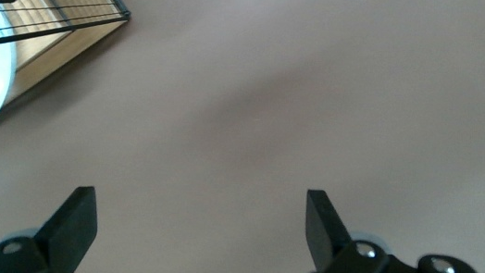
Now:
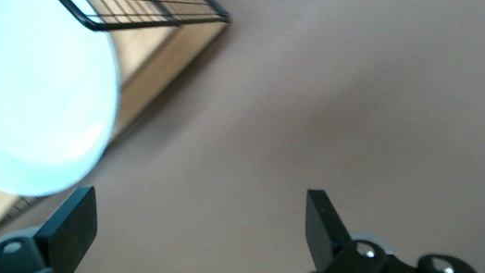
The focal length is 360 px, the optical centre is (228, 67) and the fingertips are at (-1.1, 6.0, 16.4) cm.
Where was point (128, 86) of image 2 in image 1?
[24, 68]
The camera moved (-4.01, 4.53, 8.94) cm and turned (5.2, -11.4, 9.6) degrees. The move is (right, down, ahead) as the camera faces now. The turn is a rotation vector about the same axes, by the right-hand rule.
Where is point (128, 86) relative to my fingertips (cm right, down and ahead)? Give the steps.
Match in image 1: (24, 68)
Lens distortion: small
With the camera's turn undone = (24, 68) rotated by (-5.2, 11.4, -9.6) degrees = (114, 125)
Disparity in y = 125 - 86 = 39 px
Pixels from centre = 125 - 67 = 58 px
Depth = (focal length × move down - pixels from centre × move ahead) / disparity = (360 × 4.53 - 58 × 8.94) / 39 = (1630.8 - 518.52) / 39 = 1112.28 / 39 = 28.5 cm
Right of the camera = (x - centre x) × depth / focal length = (128 - 228) × 28.5 / 360 = -7.9 cm
Down from the camera = (y - centre y) × depth / focal length = (86 - 67) × 28.5 / 360 = 1.5 cm
Offset = (right, down, depth) - fingertips = (-7.9, 1.5, 28.5) - (-1.1, 6.0, 16.4) = (-6.8, -4.5, 12.1) cm
Between the fingers? no
